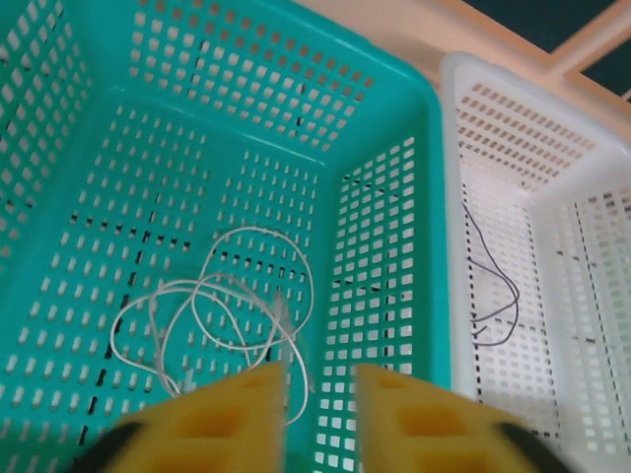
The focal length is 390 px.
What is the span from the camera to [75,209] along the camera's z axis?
24.8 cm

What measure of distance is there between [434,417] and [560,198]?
45.6 centimetres

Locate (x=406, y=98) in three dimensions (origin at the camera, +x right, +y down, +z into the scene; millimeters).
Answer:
(69, -105, 290)

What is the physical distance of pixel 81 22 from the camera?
0.235 metres

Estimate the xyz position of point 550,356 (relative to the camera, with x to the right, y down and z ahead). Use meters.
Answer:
(0.238, 0.118, 0.389)

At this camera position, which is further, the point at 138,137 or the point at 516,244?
the point at 516,244

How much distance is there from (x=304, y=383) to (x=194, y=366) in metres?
0.076

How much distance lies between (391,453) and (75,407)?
8.74 inches

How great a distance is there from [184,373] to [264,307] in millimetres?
68

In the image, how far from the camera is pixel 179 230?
273mm

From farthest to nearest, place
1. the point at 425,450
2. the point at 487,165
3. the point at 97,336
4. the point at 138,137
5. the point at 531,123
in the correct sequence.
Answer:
the point at 487,165, the point at 531,123, the point at 138,137, the point at 97,336, the point at 425,450

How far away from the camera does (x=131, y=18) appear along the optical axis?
0.251 meters

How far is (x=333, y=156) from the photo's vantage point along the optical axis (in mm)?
339

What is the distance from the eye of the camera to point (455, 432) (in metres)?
0.063

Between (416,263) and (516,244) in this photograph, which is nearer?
(416,263)

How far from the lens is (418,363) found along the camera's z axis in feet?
0.691

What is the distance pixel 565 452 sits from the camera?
353 mm

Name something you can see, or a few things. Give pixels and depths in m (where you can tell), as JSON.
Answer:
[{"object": "dark cable", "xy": [516, 297]}, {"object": "white basket", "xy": [552, 197], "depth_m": 0.444}, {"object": "pale cable", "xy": [229, 296]}]
